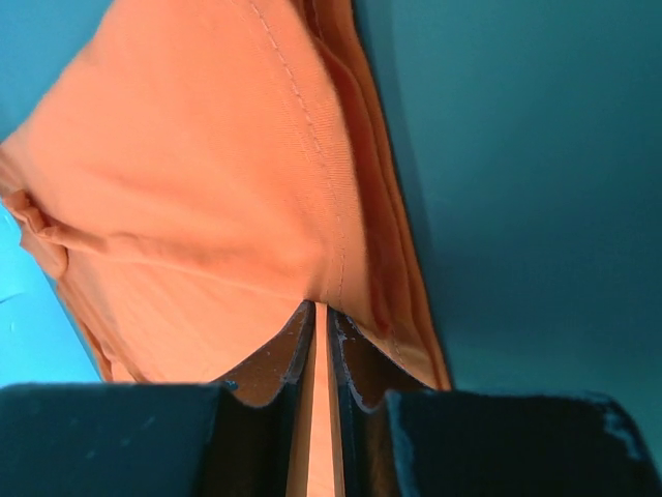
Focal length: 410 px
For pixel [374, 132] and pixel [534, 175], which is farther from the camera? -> Farther: pixel [374, 132]
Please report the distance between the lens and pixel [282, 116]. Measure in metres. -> The camera is 0.127 metres from pixel [282, 116].
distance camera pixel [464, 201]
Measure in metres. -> It's roughly 0.099 metres from the lens.
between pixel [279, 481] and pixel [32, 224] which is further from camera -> Farther: pixel [32, 224]
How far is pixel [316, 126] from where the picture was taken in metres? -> Approximately 0.118 metres.
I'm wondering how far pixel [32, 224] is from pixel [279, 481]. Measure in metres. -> I get 0.450 metres.
